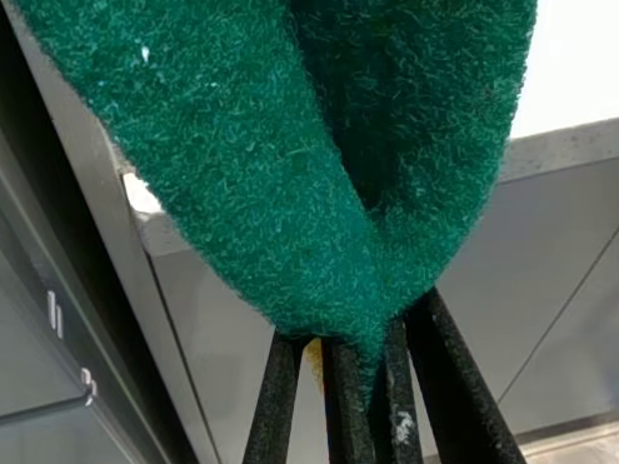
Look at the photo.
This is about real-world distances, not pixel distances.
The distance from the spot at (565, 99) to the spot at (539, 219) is 12 cm.
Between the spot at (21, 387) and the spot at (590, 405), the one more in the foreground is the spot at (21, 387).
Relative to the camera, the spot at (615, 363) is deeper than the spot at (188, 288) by 42 cm.
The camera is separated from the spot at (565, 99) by 42 cm.
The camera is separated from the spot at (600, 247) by 60 cm.
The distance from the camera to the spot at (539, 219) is 53 cm.
